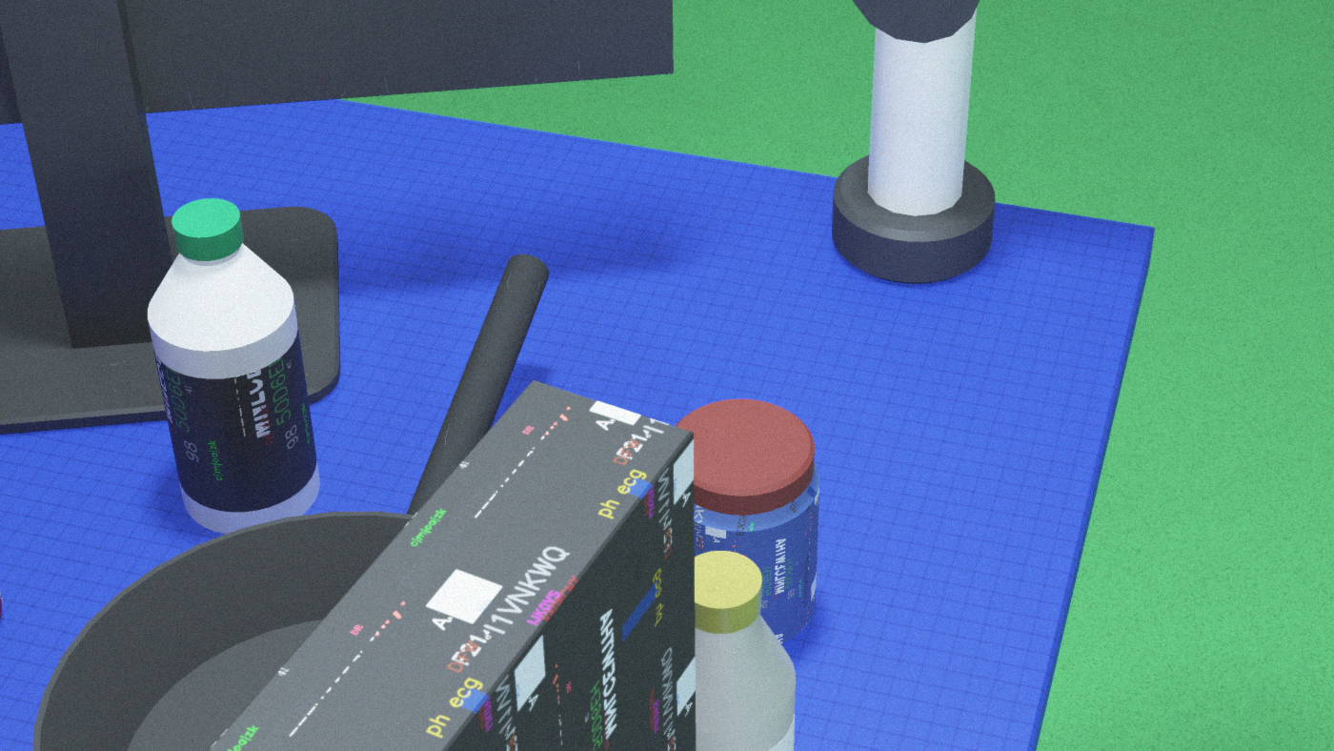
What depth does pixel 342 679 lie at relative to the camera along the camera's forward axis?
0.636m

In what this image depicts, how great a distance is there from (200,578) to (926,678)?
0.327 metres

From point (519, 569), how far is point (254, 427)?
0.441 metres

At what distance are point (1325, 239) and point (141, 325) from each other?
4.935 feet

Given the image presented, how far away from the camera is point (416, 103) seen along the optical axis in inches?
102.41

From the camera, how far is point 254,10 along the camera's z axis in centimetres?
113.6

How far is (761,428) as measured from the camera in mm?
1023

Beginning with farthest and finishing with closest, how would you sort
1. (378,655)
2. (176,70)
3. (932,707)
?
(176,70), (932,707), (378,655)

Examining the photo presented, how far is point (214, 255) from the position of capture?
1.040 m

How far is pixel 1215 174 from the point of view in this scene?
97.36 inches

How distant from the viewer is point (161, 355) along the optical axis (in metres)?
1.067

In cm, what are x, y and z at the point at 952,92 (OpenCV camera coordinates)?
(14.8, -14.6, 121.3)

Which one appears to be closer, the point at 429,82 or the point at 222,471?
the point at 222,471

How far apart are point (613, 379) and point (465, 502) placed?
52.0 centimetres

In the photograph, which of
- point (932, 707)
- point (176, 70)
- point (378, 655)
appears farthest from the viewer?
point (176, 70)

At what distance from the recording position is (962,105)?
4.020 ft

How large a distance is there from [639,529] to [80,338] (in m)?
0.599

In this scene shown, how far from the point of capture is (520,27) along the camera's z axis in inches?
45.65

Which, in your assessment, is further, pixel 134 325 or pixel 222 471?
pixel 134 325

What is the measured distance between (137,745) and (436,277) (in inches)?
13.98

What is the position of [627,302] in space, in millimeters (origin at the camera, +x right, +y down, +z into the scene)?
(-21, -39, 1258)

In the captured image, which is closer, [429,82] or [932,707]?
[932,707]

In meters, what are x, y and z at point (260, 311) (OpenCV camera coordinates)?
(-0.183, -0.029, 1.056)
